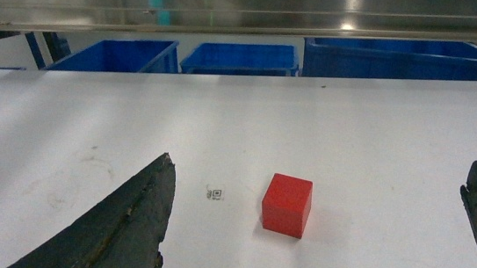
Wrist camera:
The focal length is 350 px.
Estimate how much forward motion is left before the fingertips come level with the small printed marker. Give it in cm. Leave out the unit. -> 16.4
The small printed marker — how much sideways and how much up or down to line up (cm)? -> 8.3 to the left and 18.7 down
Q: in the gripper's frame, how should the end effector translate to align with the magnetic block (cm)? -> 1.1 to the left and 15.6 down
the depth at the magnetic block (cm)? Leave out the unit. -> 28.7
